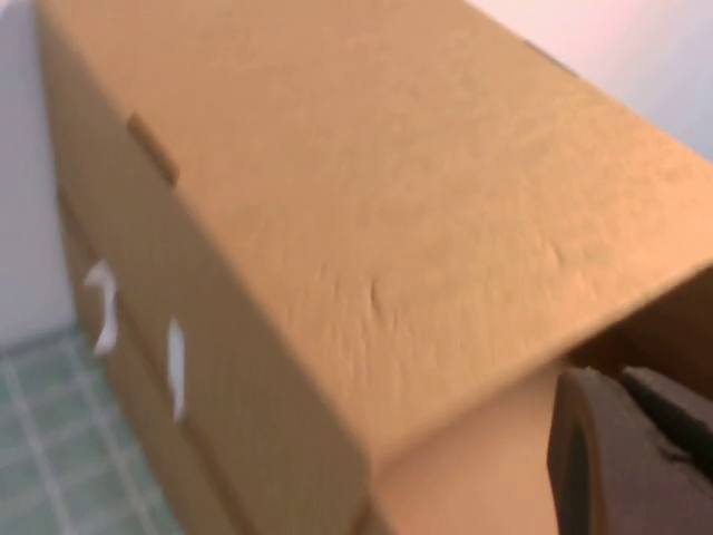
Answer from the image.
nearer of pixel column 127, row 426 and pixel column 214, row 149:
pixel column 214, row 149
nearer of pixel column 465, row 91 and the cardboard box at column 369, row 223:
the cardboard box at column 369, row 223
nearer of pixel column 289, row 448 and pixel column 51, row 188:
pixel column 289, row 448
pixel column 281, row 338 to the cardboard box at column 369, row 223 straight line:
7.2 cm
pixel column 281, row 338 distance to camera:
23.6 cm
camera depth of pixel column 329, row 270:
26.0 cm
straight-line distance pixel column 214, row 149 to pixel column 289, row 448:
13.3 cm
